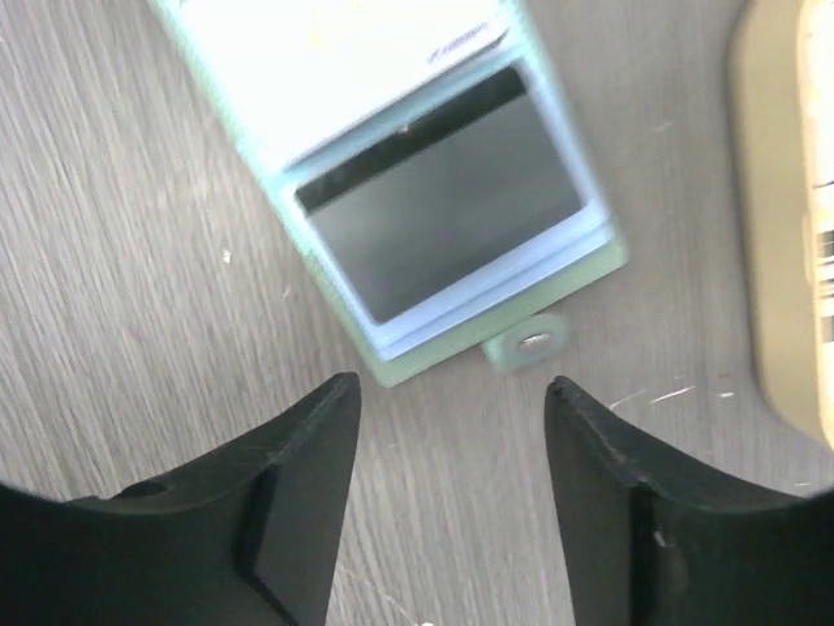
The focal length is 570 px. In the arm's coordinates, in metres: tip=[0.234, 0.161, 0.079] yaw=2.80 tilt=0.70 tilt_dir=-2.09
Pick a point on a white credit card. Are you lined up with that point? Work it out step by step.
White credit card: at (310, 61)
Where the gripper would land if it went straight down: (427, 341)
Offset right in the image ≈ -0.037 m
Offset up in the image ≈ 0.092 m
Image right, in the arm's axes = (cos(yaw), sin(yaw)) = (cos(2.80), sin(2.80)) = (-0.942, 0.335)
Image up, in the arm's axes = (-sin(yaw), cos(yaw)) = (-0.335, -0.942)
Move = offset right × image right + offset up × image up = -0.037 × (-0.942, 0.335) + 0.092 × (-0.335, -0.942) = (0.004, -0.099) m
New position = tip + move = (0.234, 0.161) + (0.004, -0.099) = (0.238, 0.062) m
Distance to move = √(0.004² + (-0.099)²) = 0.099 m
Lined up (within 0.02 m)? 0.099 ≥ 0.02, so no
